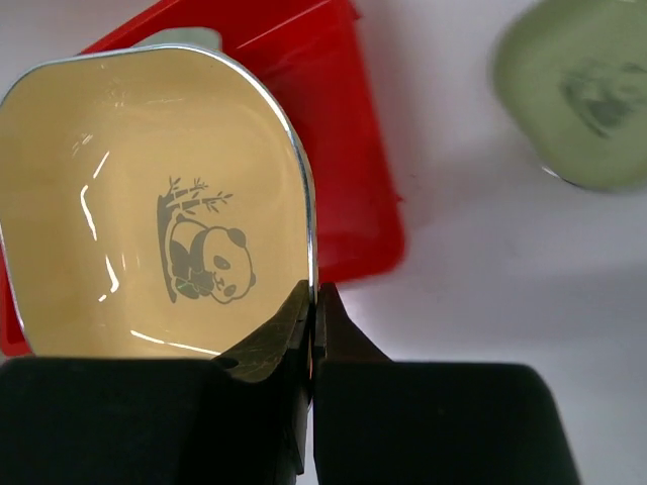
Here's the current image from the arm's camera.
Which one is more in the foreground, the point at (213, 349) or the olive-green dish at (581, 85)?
the point at (213, 349)
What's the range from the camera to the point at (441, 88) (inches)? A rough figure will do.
about 13 in
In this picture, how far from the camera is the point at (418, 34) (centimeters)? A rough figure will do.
about 34 cm
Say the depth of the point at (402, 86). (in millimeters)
about 340 mm
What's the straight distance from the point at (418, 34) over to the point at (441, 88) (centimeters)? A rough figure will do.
about 6 cm
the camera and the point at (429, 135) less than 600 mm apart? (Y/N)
Y
